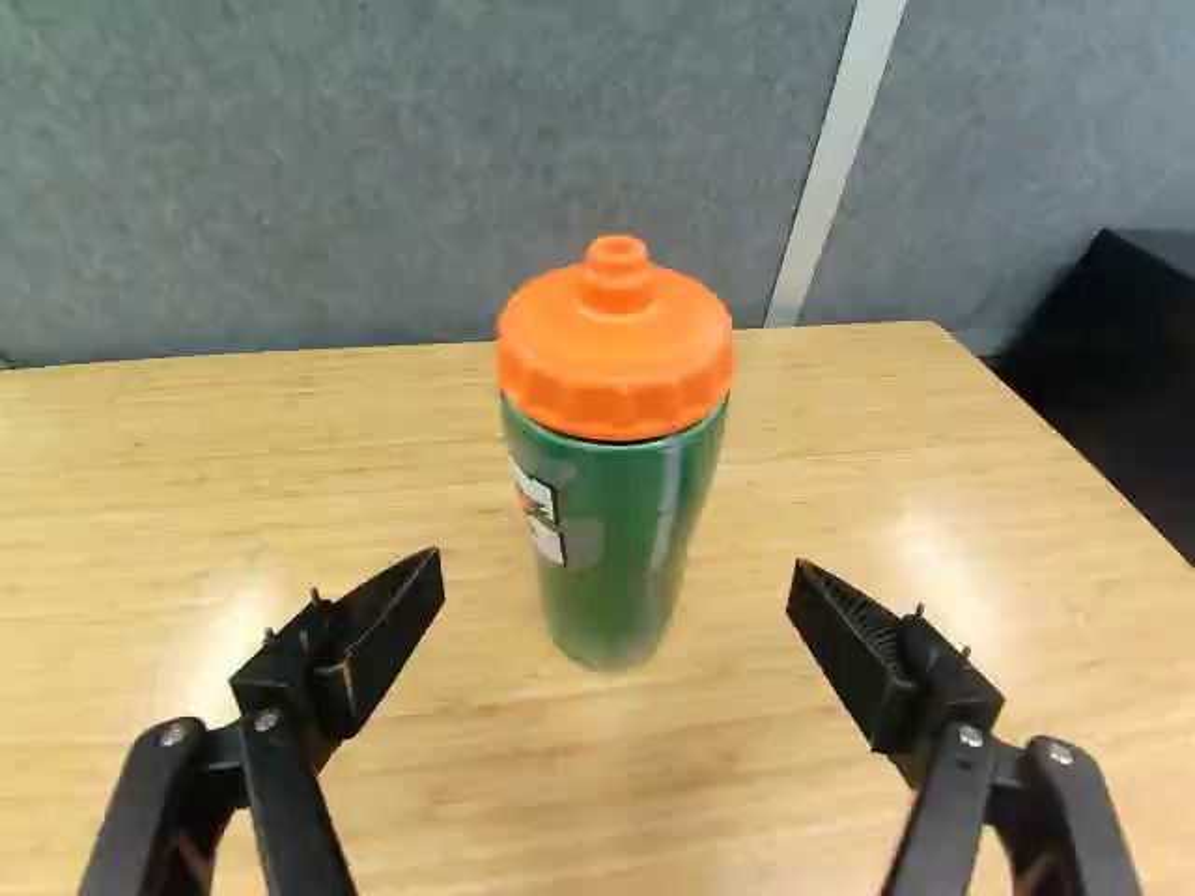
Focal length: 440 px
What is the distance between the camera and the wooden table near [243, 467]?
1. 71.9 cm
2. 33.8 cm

2

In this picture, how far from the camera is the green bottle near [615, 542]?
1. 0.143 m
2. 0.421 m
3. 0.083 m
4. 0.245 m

1

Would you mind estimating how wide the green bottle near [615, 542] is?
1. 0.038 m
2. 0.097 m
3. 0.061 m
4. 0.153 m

3

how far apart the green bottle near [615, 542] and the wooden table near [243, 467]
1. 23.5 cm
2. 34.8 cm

2

